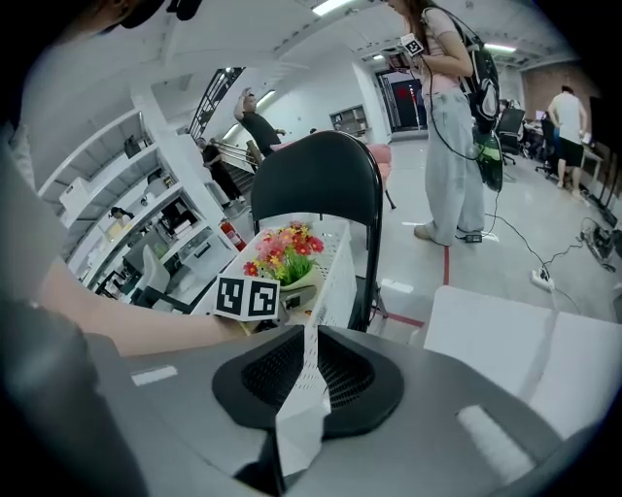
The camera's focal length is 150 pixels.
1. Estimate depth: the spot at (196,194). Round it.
approx. 134 cm
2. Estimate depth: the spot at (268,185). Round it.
approx. 41 cm
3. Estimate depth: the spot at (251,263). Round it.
approx. 26 cm
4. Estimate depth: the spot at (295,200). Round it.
approx. 37 cm
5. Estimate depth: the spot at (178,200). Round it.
approx. 141 cm
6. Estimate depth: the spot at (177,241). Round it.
approx. 108 cm
